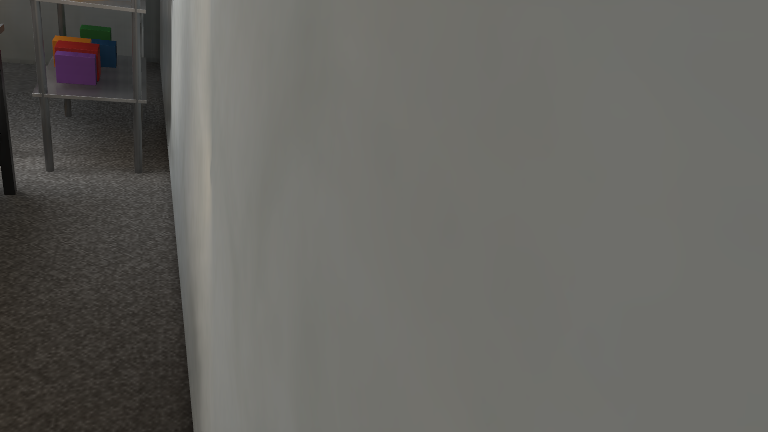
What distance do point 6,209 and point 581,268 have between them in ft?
10.858

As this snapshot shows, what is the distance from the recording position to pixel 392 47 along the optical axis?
334mm

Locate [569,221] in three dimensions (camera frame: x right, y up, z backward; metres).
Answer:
(0.063, -0.002, -0.195)

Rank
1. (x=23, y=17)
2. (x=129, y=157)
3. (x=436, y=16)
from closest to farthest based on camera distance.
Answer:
(x=436, y=16), (x=129, y=157), (x=23, y=17)

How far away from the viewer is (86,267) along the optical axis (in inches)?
100.32

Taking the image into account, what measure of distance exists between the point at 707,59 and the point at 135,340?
2.344 m

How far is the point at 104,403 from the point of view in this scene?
6.229 ft

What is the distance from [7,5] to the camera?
189.25 inches

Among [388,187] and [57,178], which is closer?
[388,187]

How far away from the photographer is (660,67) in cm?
16.0

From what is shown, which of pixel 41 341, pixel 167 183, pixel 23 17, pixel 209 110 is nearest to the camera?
pixel 209 110

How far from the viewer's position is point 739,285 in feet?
0.458

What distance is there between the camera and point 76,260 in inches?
101.66

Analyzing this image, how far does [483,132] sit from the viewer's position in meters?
0.245

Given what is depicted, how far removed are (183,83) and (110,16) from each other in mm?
3574

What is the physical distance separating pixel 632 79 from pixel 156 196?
3.377 metres

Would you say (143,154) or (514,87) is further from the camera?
(143,154)

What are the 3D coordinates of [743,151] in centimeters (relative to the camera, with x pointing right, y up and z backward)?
(8.7, 1.6, -13.8)

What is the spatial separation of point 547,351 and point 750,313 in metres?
0.080

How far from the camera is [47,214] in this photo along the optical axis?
2888 mm

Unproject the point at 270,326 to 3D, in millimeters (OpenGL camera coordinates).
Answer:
(-134, -130, -675)

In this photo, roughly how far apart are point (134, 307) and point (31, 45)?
150.47 inches

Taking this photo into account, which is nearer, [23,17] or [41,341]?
[41,341]
